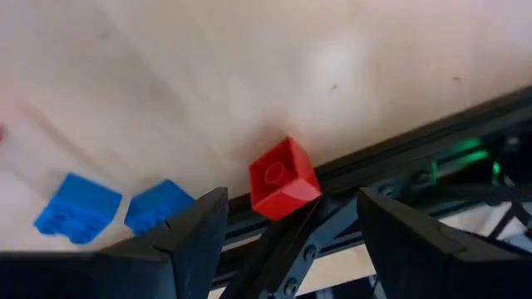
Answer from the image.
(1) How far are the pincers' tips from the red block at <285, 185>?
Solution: 22 millimetres, roughly.
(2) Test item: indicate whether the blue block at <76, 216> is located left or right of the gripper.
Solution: Going by the photo, left.
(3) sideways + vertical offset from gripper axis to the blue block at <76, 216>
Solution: Move 113 millimetres left and 28 millimetres down.
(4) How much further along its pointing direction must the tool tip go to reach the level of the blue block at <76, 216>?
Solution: I'd say 26 millimetres.
